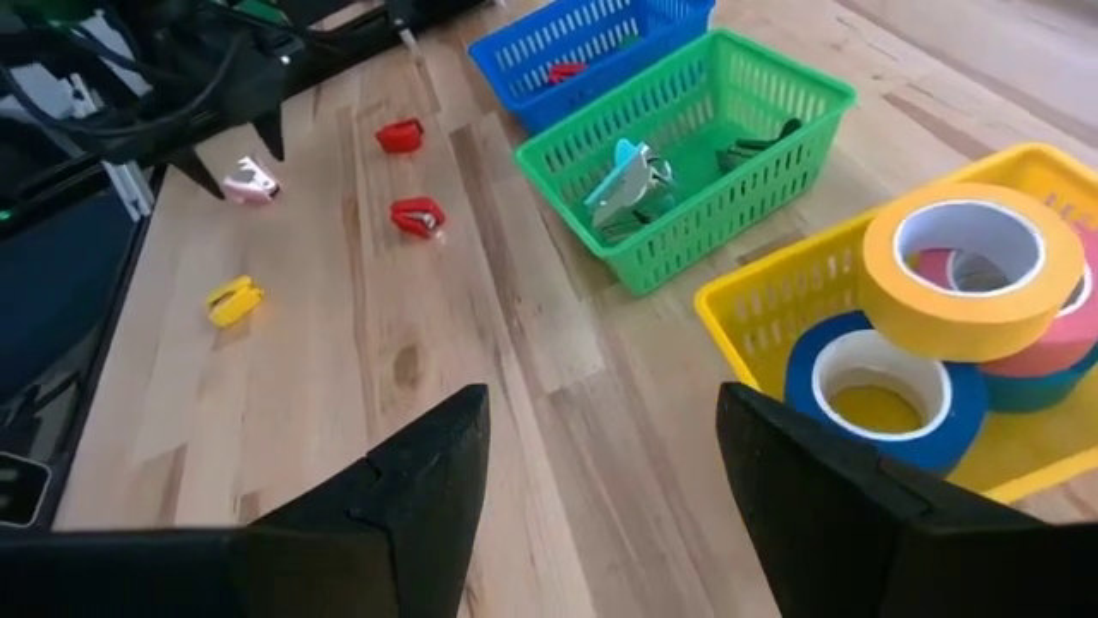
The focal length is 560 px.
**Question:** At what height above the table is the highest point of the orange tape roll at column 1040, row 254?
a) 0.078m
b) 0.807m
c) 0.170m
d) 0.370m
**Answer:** a

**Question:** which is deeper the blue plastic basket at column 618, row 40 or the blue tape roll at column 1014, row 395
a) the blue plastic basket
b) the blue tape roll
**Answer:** a

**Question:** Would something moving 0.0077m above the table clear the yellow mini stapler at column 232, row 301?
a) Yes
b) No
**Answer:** b

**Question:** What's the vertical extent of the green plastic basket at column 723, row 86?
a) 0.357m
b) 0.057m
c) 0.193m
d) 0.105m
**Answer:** b

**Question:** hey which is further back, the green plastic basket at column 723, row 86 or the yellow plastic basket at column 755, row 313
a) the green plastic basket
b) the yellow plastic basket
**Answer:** a

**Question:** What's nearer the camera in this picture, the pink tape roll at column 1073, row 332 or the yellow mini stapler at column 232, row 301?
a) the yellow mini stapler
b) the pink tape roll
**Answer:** b

